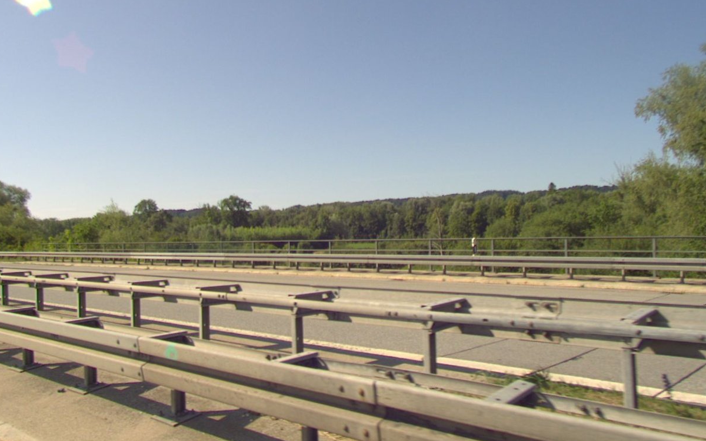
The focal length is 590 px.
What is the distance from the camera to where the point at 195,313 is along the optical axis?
9.90m

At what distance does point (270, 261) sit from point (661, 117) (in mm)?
26144

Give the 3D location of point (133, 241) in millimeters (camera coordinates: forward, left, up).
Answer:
(50331, 19352, -1815)

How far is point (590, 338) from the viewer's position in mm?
3934

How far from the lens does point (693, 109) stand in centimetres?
3346

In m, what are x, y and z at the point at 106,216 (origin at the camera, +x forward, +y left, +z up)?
(49.99, 21.60, 0.35)

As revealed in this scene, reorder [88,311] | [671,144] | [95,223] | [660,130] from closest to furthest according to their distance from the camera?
[88,311] < [660,130] < [671,144] < [95,223]

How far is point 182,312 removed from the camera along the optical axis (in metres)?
9.85

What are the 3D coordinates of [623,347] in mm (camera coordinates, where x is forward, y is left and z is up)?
(3444, -1531, -708)

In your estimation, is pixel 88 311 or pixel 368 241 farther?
pixel 368 241

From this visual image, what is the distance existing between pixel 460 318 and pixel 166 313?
7.01m

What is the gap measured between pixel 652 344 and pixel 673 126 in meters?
32.7

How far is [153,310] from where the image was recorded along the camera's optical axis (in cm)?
1016

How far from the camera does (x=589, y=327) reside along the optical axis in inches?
138

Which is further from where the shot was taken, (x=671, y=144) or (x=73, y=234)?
(x=73, y=234)

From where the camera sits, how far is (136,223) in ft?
167

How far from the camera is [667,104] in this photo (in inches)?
1439

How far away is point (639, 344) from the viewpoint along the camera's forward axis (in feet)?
12.3

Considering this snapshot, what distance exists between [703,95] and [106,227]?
43848 millimetres

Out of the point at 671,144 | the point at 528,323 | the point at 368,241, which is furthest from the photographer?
the point at 671,144

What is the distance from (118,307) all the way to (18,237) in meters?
67.3

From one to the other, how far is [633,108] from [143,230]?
1519 inches

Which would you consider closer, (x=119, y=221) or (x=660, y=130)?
(x=660, y=130)
